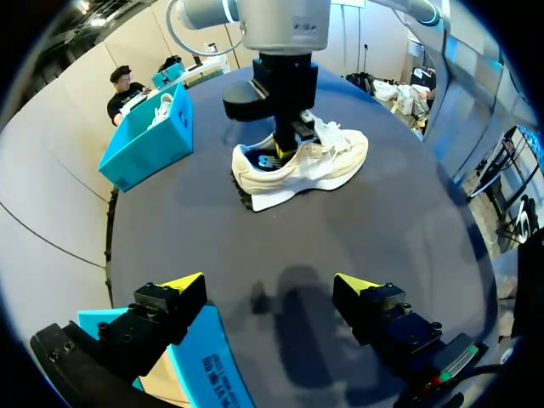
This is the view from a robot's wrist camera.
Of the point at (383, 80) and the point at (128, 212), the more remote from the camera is the point at (383, 80).
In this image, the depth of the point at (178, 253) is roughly 13.1 inches.
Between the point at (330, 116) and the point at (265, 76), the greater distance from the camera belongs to the point at (330, 116).
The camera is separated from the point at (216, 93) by 25.7 inches.
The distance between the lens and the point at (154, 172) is 18.3 inches.
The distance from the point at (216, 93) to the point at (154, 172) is 17.8 inches.
